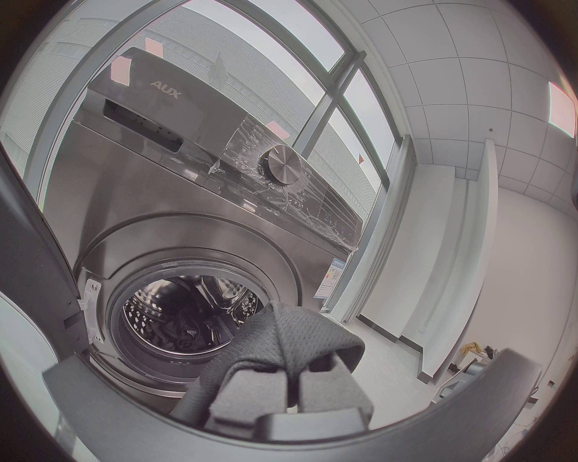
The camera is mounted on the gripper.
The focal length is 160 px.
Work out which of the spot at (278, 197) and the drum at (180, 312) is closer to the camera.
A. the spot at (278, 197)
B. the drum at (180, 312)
A
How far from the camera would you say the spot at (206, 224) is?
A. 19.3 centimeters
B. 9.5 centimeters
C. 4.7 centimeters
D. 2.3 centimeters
A
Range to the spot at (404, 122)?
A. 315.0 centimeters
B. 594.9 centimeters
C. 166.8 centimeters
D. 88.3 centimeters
C
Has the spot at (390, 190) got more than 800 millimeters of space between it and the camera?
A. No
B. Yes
B
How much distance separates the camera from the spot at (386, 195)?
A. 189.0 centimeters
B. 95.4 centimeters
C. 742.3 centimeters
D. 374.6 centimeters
A
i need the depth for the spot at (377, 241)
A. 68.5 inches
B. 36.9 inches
A
